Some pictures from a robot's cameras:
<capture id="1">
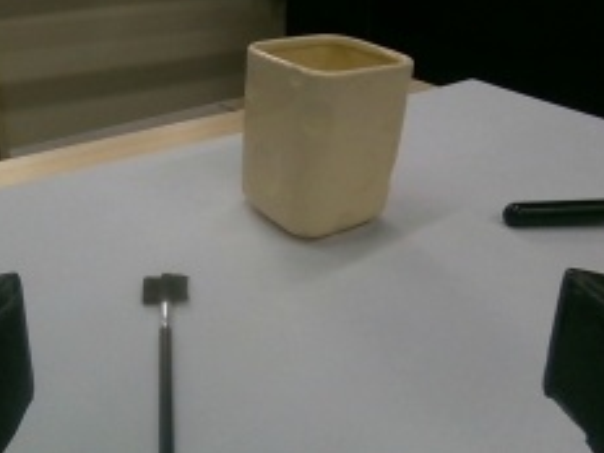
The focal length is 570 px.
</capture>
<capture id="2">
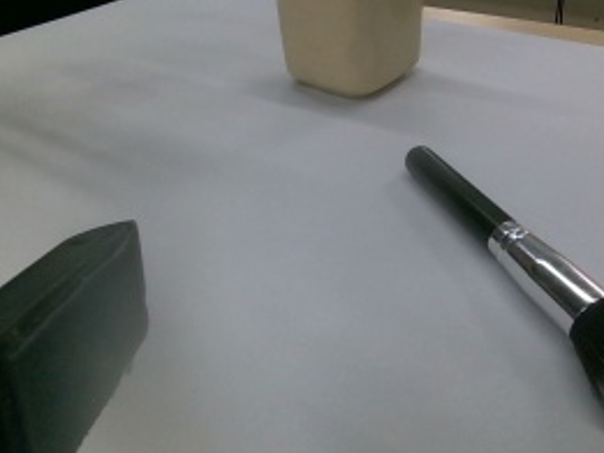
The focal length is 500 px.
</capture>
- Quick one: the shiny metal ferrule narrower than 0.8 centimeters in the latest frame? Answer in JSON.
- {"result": false}
